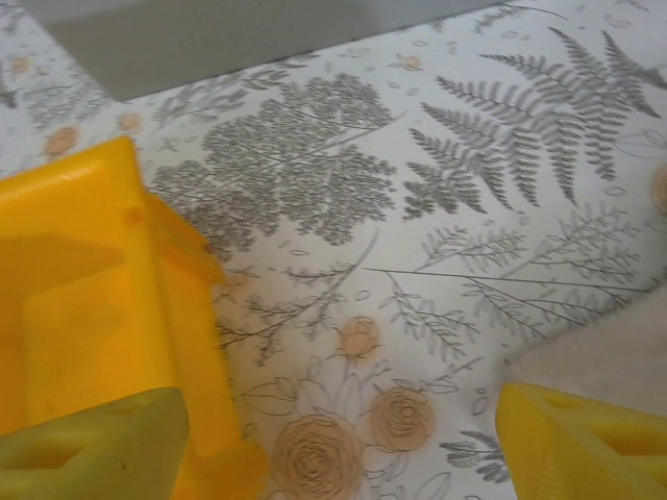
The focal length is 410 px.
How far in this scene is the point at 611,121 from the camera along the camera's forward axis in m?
0.209

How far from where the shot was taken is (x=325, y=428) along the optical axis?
179mm

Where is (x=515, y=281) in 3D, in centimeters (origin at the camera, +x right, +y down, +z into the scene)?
(8.3, 1.5, 18.9)

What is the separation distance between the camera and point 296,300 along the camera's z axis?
0.655 feet

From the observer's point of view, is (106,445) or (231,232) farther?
(231,232)

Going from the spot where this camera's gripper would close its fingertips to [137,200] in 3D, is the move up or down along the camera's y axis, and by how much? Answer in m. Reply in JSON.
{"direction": "up", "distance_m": 0.052}

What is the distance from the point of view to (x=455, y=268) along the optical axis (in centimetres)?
19.5

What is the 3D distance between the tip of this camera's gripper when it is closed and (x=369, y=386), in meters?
0.094

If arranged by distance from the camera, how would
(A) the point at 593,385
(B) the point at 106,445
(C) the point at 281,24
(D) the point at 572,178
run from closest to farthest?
1. (B) the point at 106,445
2. (A) the point at 593,385
3. (D) the point at 572,178
4. (C) the point at 281,24

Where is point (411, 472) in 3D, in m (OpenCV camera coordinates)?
(0.031, 0.093, 0.169)

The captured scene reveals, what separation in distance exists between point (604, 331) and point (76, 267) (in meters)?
0.252

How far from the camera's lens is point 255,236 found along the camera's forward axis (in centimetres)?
21.4

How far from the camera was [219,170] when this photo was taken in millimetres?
230

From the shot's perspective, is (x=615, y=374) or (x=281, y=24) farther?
(x=281, y=24)

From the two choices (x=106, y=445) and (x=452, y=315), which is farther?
(x=452, y=315)

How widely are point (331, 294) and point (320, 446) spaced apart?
6.8 centimetres

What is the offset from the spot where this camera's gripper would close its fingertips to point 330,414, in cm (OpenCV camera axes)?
(-0.4, 3.8, 8.8)

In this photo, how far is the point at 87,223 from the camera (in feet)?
0.574

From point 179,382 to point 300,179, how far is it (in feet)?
0.417

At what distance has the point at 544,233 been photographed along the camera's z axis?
0.639 feet

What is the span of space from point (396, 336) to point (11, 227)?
0.169 meters

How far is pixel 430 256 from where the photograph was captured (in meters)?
0.198

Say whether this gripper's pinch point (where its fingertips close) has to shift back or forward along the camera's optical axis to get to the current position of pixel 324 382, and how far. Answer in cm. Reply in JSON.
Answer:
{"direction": "forward", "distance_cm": 9.2}

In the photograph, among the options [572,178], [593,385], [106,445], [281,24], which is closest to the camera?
[106,445]

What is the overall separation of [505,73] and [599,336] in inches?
5.81

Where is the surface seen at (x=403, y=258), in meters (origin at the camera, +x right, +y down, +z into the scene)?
(0.033, 0.004, 0.200)

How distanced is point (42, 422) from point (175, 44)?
0.675 ft
